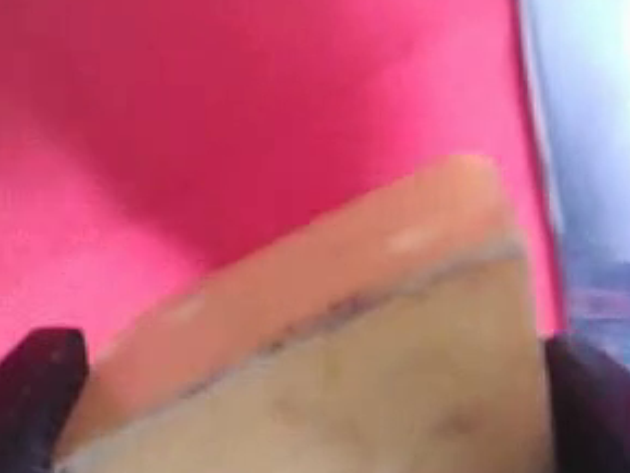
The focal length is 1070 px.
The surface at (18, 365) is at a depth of 4.3 inches.
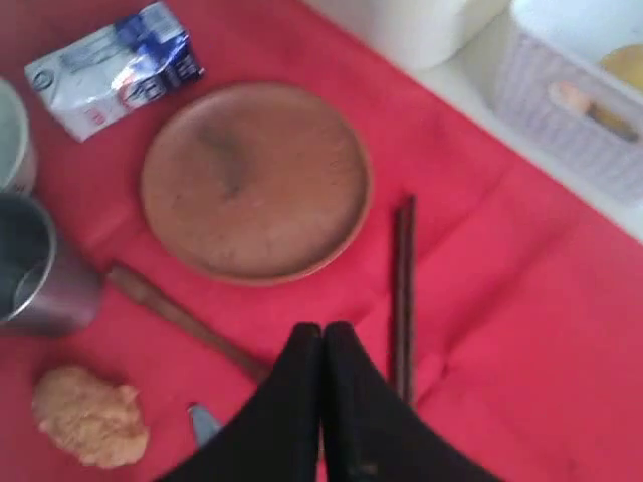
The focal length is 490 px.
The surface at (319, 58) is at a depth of 14.4 inches.
